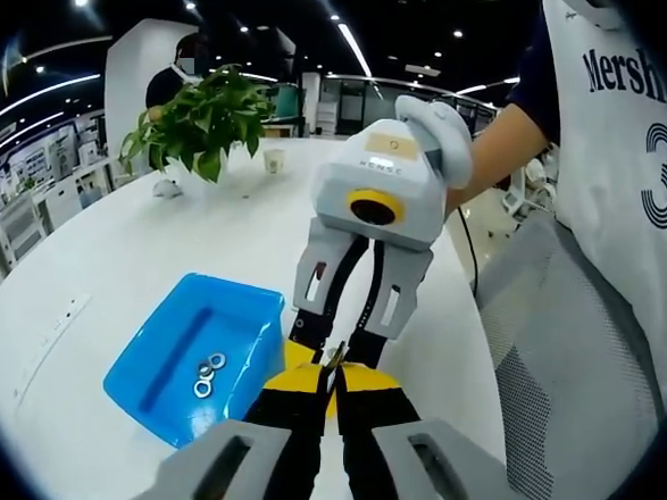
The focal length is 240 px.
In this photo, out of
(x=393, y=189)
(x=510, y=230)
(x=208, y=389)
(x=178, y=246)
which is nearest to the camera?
(x=393, y=189)

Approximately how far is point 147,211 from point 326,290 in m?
0.607

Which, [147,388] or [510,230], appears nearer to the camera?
[147,388]

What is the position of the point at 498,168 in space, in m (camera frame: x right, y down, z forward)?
(0.177, -0.088, 0.202)

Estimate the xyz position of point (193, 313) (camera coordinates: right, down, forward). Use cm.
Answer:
(-16.3, 7.3, 23.9)

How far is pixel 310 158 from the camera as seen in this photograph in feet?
3.214

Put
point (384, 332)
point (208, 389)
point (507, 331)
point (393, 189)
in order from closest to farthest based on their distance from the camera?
point (393, 189), point (384, 332), point (208, 389), point (507, 331)

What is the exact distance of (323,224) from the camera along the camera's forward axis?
16.1 cm

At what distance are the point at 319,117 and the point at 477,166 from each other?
6.333 m

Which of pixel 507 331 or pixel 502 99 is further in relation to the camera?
pixel 502 99

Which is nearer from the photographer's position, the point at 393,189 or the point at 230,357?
the point at 393,189

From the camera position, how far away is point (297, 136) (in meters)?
1.737

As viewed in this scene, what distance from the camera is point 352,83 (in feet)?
16.229

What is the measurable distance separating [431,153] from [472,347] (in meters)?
0.238

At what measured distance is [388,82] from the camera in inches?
188.20

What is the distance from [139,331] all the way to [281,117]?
5.656 feet

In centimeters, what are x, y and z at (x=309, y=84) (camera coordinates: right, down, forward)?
(-58.4, -423.2, 504.9)

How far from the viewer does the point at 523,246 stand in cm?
26.1

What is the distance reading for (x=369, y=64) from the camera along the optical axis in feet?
14.179

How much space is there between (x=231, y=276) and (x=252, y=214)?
8.13 inches

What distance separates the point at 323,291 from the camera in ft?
0.508

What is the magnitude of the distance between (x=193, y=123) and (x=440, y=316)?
54.7 cm

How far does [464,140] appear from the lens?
103 millimetres
